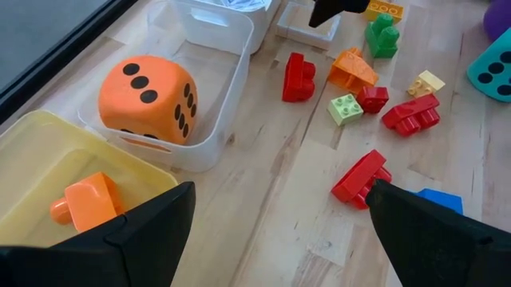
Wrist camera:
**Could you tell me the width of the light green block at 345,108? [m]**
About 0.036 m.

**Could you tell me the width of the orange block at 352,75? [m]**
About 0.062 m.

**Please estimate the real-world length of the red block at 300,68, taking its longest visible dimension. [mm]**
I'd guess 65 mm.

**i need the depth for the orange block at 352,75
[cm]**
Looks like 35.0 cm.

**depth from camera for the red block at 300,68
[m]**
0.349 m from the camera.

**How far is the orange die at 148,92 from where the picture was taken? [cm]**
Depth: 25.5 cm.

